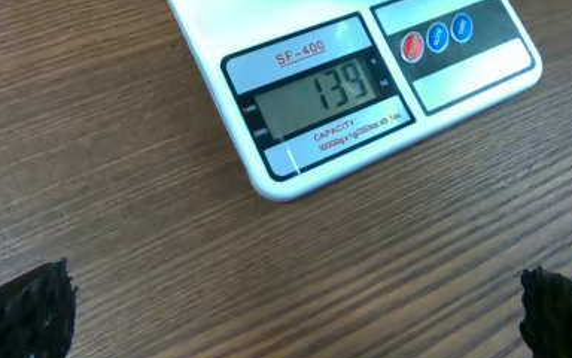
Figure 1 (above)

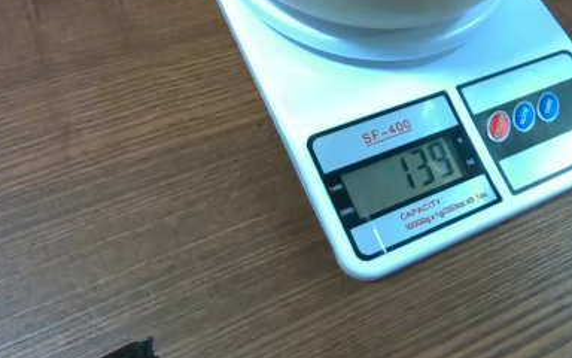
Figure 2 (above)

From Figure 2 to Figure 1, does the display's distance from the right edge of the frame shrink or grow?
grow
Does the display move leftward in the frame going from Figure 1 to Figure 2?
no
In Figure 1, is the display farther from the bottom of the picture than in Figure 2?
yes
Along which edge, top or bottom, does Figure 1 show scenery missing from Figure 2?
bottom
